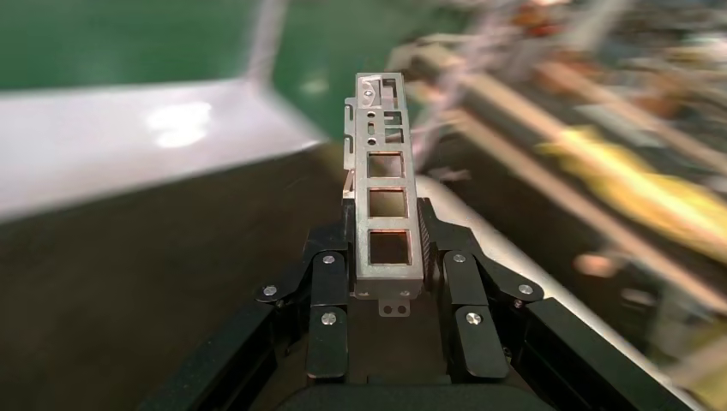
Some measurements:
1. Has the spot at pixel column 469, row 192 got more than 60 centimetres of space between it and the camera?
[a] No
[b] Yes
b
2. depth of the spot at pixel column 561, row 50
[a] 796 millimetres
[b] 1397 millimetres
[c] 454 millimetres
b
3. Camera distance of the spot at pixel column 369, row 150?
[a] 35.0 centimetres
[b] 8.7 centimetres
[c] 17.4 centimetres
c
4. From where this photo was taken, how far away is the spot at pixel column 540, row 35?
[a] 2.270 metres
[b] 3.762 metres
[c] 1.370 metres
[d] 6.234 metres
c
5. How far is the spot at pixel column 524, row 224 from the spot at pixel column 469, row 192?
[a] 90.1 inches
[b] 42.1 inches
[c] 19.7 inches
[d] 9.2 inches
d
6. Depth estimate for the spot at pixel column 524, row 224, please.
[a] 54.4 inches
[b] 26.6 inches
a
